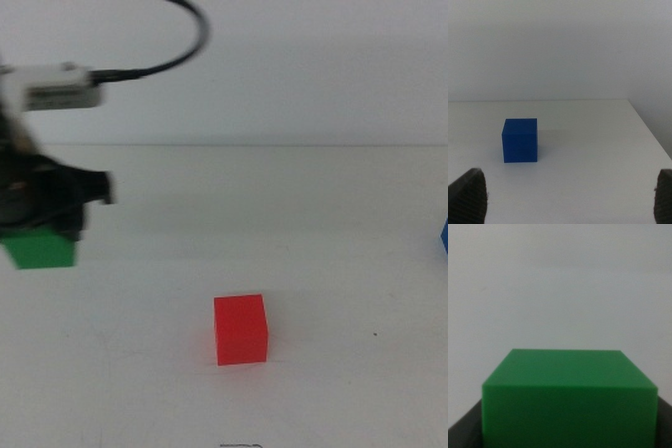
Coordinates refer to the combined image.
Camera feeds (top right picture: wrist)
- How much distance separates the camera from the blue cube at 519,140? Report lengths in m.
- 0.406 m
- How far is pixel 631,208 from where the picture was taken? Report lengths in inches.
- 13.4 in
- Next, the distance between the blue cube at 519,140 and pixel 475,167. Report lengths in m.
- 0.079 m
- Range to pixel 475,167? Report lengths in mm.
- 413 mm
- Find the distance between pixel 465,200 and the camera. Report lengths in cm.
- 9.3 cm
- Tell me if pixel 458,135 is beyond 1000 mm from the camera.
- no
